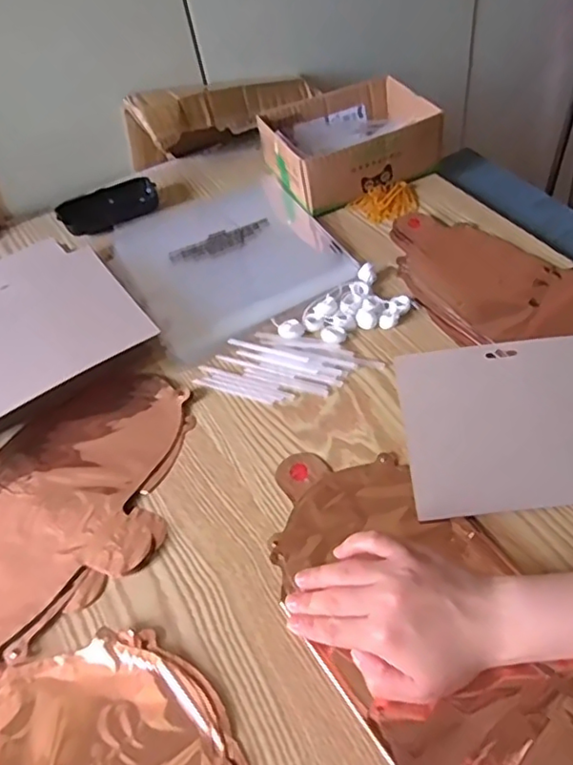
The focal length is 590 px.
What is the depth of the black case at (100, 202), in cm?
67.9
